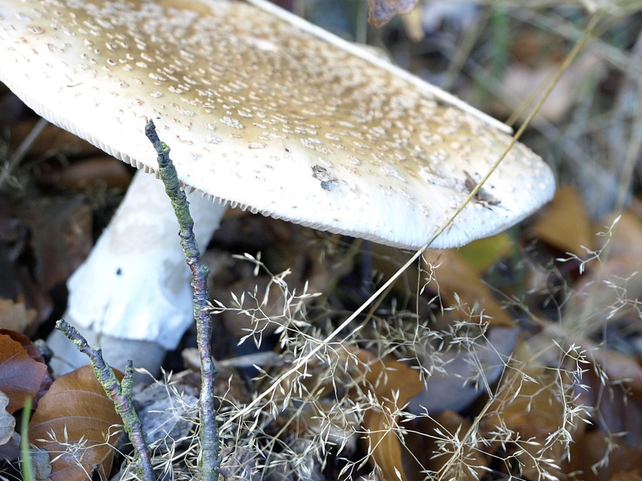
**How far into the scene is the white mushroom stem seen at <140, 274>, counting from the camera?**
255 mm.

